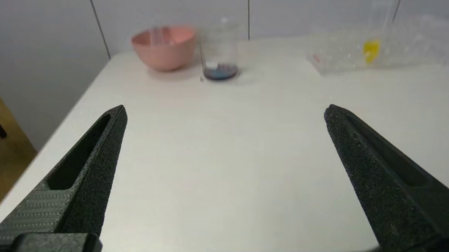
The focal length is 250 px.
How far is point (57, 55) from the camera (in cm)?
71.3
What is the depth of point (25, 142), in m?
1.571
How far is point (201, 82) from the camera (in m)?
0.527
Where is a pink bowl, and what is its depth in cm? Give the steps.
Pixel: (164, 57)
Edge pixels: (134, 48), (194, 48)
Apparent span = 194 - 134 = 60 px
True span ≈ 12.6 cm
Distance from the camera = focal length * true span / apparent span = 250 * 12.6 / 60 = 52.5 cm
